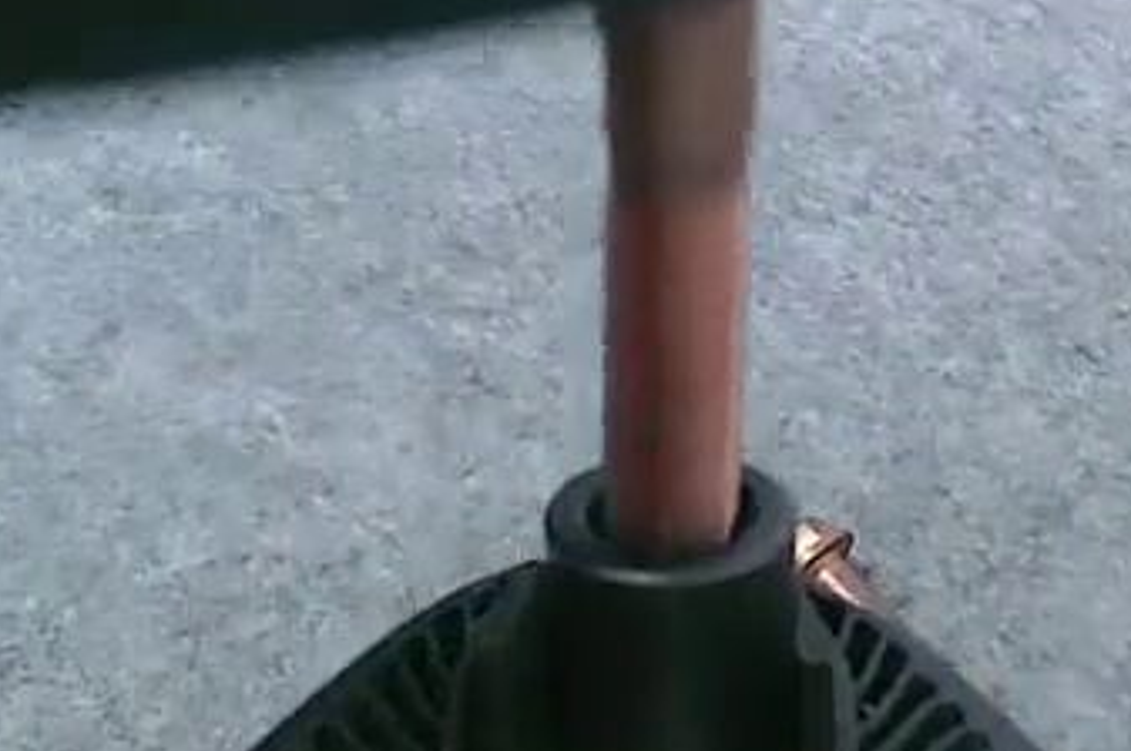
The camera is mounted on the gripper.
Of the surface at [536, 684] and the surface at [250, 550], the surface at [250, 550] is lower.
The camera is 27.1cm above the table.
